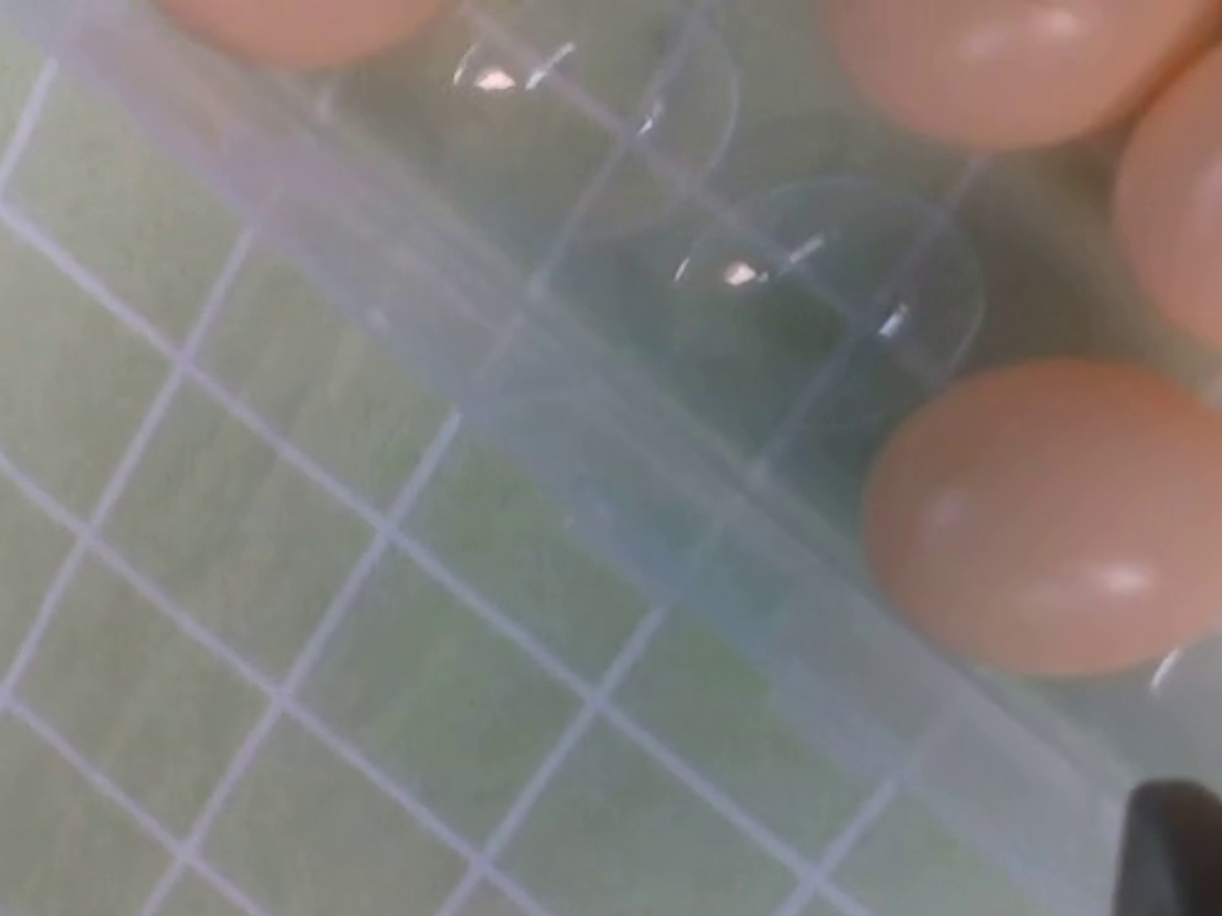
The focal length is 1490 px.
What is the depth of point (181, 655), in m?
0.290
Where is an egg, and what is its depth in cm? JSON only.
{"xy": [1067, 517], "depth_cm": 19.4}
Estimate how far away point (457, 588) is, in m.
0.269
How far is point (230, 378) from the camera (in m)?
0.276
